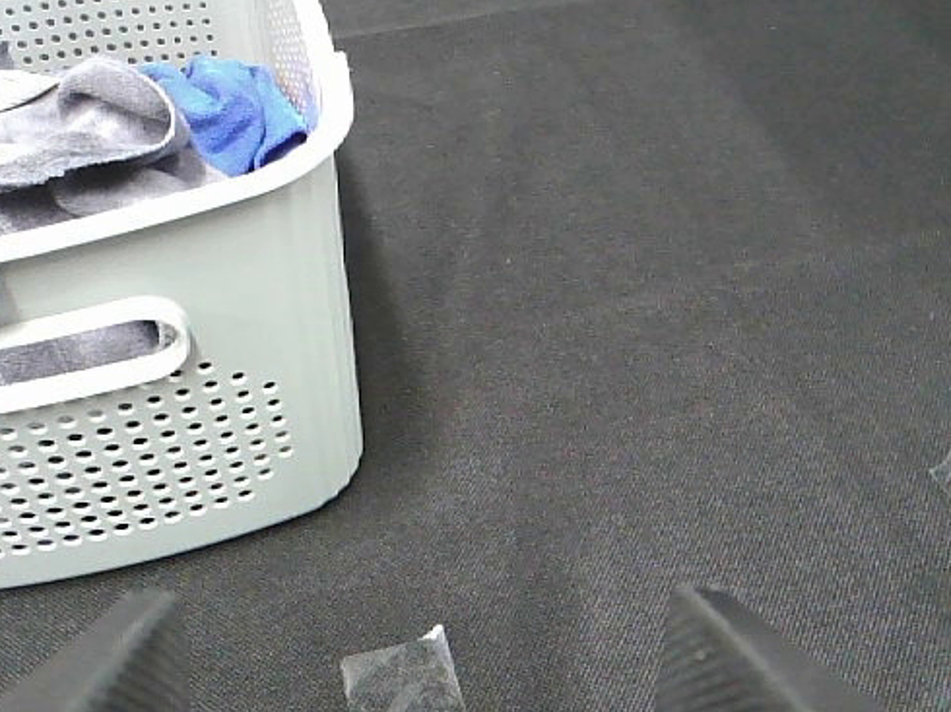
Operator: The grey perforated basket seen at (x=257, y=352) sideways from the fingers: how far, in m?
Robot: left by 0.055 m
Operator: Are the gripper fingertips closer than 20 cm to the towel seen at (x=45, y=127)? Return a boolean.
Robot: false
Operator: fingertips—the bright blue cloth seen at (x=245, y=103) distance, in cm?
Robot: 44.1 cm
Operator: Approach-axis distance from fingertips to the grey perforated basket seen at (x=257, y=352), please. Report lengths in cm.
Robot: 22.7 cm
